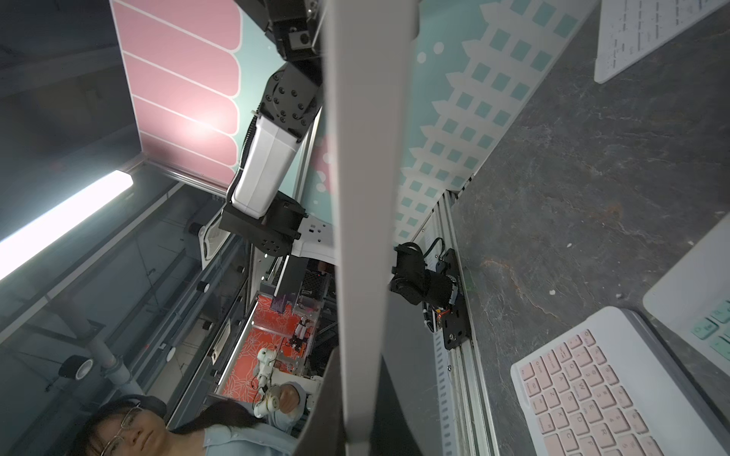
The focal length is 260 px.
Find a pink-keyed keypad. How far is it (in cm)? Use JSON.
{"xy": [589, 418], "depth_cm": 24.2}
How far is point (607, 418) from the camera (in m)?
0.231
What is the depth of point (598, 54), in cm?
37.0
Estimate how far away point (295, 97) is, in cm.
27.6
